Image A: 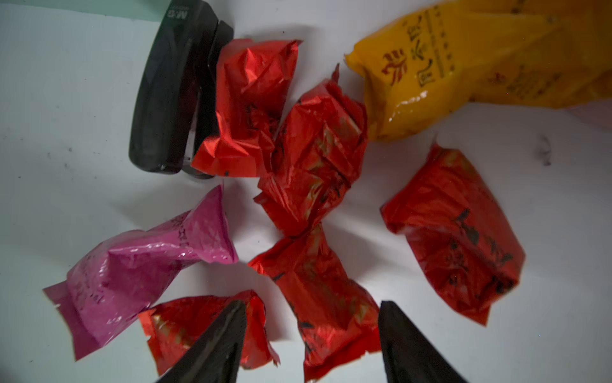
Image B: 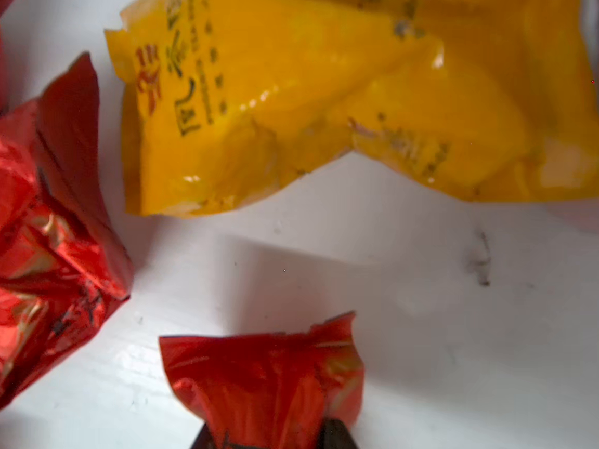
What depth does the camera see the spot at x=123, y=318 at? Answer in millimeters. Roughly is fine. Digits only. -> 118
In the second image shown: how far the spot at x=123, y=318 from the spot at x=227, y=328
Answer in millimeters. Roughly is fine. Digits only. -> 38
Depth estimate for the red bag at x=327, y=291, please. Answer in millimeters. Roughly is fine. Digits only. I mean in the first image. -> 121
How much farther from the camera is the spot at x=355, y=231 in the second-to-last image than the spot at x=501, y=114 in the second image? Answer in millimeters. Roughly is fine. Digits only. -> 78
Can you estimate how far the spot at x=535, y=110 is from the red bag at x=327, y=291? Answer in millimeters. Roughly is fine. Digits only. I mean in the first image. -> 152
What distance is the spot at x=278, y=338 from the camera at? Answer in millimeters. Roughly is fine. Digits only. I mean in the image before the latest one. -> 168
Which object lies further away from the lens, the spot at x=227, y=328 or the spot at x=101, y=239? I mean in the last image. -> spot at x=227, y=328
